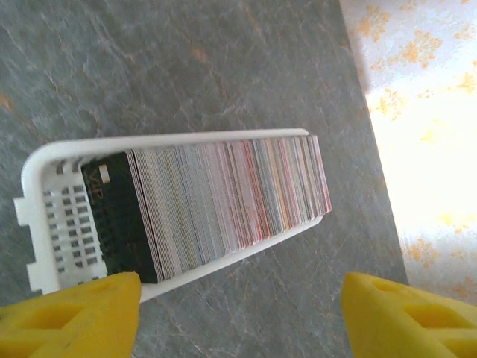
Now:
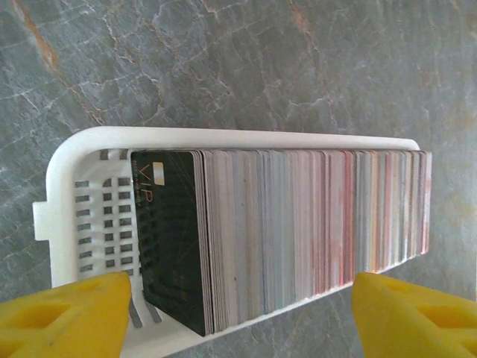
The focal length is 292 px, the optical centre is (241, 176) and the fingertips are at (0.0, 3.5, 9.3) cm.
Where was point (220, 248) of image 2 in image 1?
[157, 217]
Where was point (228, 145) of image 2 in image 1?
[152, 145]
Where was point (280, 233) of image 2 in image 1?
[203, 203]
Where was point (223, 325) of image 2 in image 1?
[171, 274]
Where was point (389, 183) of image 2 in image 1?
[285, 160]
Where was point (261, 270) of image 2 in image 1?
[193, 230]
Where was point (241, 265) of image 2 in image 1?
[176, 228]
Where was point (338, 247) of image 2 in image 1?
[253, 210]
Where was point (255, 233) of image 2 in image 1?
[182, 204]
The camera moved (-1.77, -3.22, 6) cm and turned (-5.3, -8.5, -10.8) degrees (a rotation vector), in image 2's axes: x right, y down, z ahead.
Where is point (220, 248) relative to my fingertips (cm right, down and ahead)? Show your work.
In image 1: (157, 217)
Lens distortion: small
Without the rotation = (157, 217) rotated by (5.3, 8.5, 10.8) degrees = (199, 177)
Parallax in y = 177 − 248 = -71 px
Pixels from centre = 177 − 176 = 1 px
Depth = (focal length × move down − pixels from centre × move ahead) ÷ parallax = (292 × (-3.22) − 1 × 6) ÷ (-71) = (-940.24 − 6) ÷ (-71) = -946.24 ÷ (-71) = 13.3 cm
Right of the camera = (x − centre x) × depth ÷ focal length = (220 − 241) × 13.3 ÷ 292 = -1.0 cm
Down from the camera = (y − centre y) × depth ÷ focal length = (248 − 176) × 13.3 ÷ 292 = 3.3 cm
Offset = (right, down, depth) − fingertips = (-1.0, 3.3, 13.3) − (0.0, 3.5, 9.3) = (-1.0, -0.2, 4.0) cm
Would closing now pinch that exact spot? no
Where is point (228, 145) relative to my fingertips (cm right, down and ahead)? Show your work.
In image 1: (152, 145)
Lens distortion: small
Without the rotation = (152, 145) rotated by (5.3, 8.5, 10.8) degrees = (206, 107)
Parallax in y = 107 − 145 = -38 px
Pixels from centre = 107 − 176 = -69 px
Depth = (focal length × move down − pixels from centre × move ahead) ÷ parallax = (292 × (-3.22) − (-69) × 6) ÷ (-38) = (-940.24 − (-414)) ÷ (-38) = -526.24 ÷ (-38) = 13.8 cm
Right of the camera = (x − centre x) × depth ÷ focal length = (228 − 241) × 13.8 ÷ 292 = -0.6 cm
Down from the camera = (y − centre y) × depth ÷ focal length = (145 − 176) × 13.8 ÷ 292 = -1.5 cm
Offset = (right, down, depth) − fingertips = (-0.6, -1.5, 13.8) − (0.0, 3.5, 9.3) = (-0.6, -5.0, 4.5) cm
Would closing now pinch that exact spot? no
